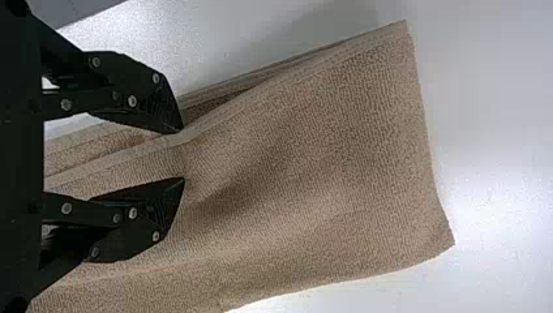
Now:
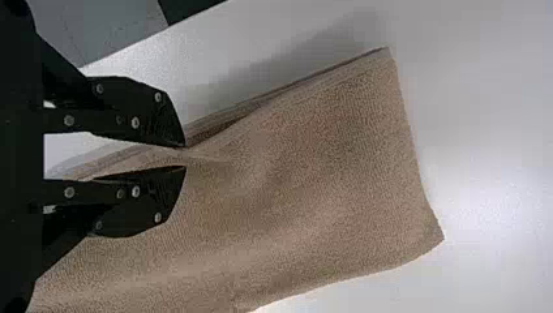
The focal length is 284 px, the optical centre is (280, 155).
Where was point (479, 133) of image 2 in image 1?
[501, 126]
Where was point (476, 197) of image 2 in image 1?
[493, 197]
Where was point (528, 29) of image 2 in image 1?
out of view
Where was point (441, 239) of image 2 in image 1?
[451, 244]
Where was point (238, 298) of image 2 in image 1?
[222, 293]
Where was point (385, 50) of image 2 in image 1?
[401, 23]
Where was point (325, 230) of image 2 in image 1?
[324, 224]
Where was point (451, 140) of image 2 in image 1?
[470, 132]
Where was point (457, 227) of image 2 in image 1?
[469, 229]
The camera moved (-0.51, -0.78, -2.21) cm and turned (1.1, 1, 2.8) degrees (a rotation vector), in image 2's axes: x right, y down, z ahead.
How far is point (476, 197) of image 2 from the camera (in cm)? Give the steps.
Same point in image 1: (493, 197)
Lens distortion: small
Corrected for the turn = (493, 197) rotated by (-1.1, -1, -2.8) degrees = (488, 192)
Parallax in x = 488 - 476 = 12 px
Pixels from centre = 488 - 280 = 208 px
Depth = (focal length * move right - pixels from centre * move ahead) / parallax = (284 * (-0.51) - 208 * (-2.21)) / 12 = (-144.84 - (-459.68)) / 12 = 314.84 / 12 = 26.2 cm
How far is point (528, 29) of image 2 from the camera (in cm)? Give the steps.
Same point in image 1: out of view, so can't triangulate
Depth: about 22.2 cm
